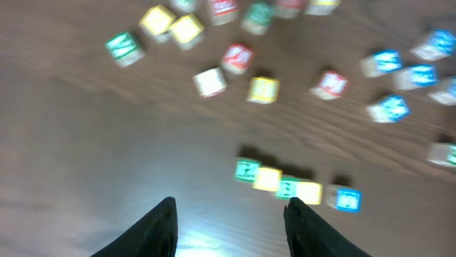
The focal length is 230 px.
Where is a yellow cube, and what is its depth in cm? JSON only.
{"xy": [266, 182], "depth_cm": 32.0}
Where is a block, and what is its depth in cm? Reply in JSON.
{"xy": [382, 63], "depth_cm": 33.7}
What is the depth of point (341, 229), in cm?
35.7
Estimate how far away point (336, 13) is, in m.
0.366
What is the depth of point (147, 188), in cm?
34.0
